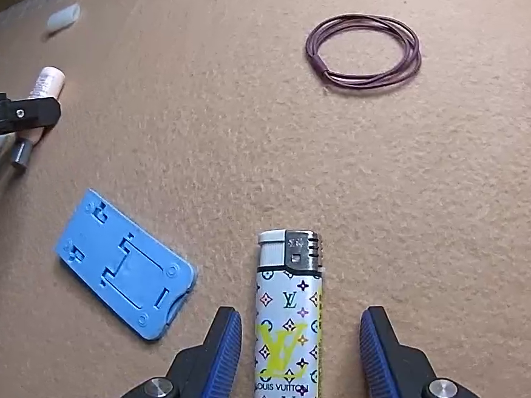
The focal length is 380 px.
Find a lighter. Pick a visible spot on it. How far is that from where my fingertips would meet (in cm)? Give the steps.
Where the fingertips would meet: pixel (302, 325), depth ≈ 12.9 cm
Lighter: pixel (289, 346), depth ≈ 11.8 cm
Forward = object depth - fingertip depth = 11.8 - 12.9 = -1.1 cm
Right of the fingertips ≈ -0.4 cm
Down from the fingertips ≈ 0.4 cm
Total distance = √(forward² + right² + down²) = √((-1.1)² + (-0.4)² + 0.4²) = 1.2 cm
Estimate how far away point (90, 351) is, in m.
0.144
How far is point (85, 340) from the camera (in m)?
0.147
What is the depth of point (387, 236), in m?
0.134
